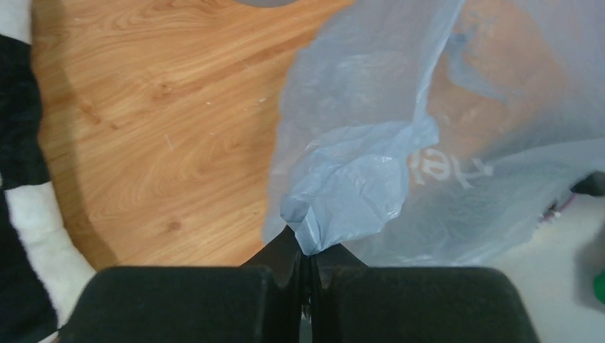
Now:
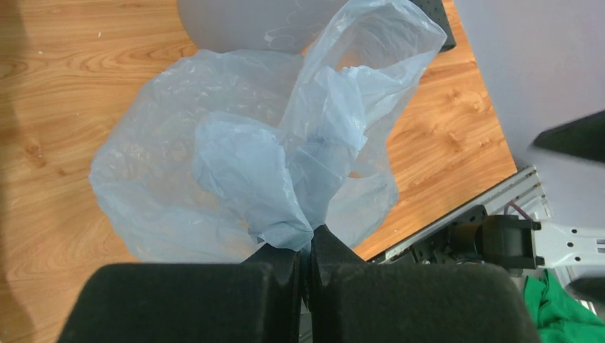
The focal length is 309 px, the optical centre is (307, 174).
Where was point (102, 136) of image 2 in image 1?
[141, 89]
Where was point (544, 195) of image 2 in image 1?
out of view
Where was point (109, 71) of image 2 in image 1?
[137, 27]
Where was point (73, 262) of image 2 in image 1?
[137, 204]
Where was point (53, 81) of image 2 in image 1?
[92, 44]
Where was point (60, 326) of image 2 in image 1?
[137, 258]
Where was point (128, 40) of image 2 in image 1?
out of view
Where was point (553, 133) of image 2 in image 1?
moved
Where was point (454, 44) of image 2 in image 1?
out of view
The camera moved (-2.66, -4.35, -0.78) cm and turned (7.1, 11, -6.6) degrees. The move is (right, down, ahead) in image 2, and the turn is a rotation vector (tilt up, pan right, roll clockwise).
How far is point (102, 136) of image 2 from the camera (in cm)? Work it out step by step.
In image 1: (141, 89)
Lens distortion: small
With the camera's turn undone = (141, 89) rotated by (-7.1, -11, 6.6) degrees = (72, 97)
Disparity in y = 97 - 136 = -39 px
Pixels from centre = 97 - 174 = -77 px
Depth = (focal length * move down - pixels from centre * move ahead) / disparity = (309 * (-4.35) - (-77) * (-0.78)) / (-39) = (-1344.15 - 60.06) / (-39) = -1404.21 / (-39) = 36.0 cm
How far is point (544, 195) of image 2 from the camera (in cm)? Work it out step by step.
In image 1: out of view, so can't triangulate
Estimated depth ~ 69.9 cm
